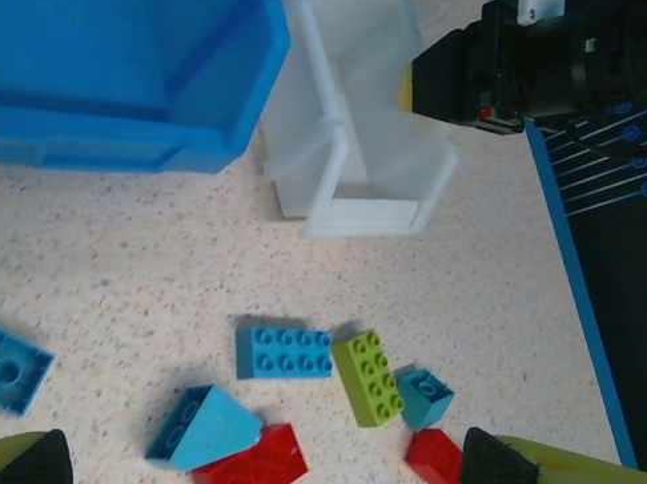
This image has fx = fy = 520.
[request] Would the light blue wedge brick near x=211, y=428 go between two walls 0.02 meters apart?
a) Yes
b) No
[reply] b) No
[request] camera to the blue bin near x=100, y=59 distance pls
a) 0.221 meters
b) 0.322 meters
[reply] b) 0.322 meters
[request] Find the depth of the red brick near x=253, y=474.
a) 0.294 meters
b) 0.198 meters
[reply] a) 0.294 meters
